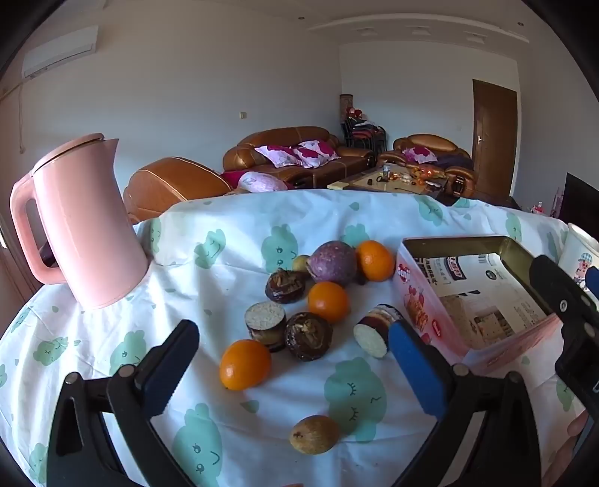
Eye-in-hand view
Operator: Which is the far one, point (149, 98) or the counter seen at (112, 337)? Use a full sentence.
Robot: Comparing how far point (149, 98) and the counter seen at (112, 337) are from the camera, the farther is point (149, 98).
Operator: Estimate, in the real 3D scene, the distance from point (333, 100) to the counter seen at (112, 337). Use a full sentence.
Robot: distance from point (333, 100) to the counter seen at (112, 337) is roughly 462.7 centimetres
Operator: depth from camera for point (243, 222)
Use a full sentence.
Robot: Point (243, 222) appears at a camera distance of 29.0 centimetres.
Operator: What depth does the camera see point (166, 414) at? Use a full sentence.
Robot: From where the picture was taken, point (166, 414) is about 12.2 centimetres away.
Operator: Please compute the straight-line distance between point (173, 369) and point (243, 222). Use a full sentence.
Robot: A straight line from point (173, 369) to point (243, 222) would be 23.4 centimetres long.
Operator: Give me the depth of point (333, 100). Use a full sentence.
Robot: The distance from the camera to point (333, 100) comes out to 355.0 centimetres.
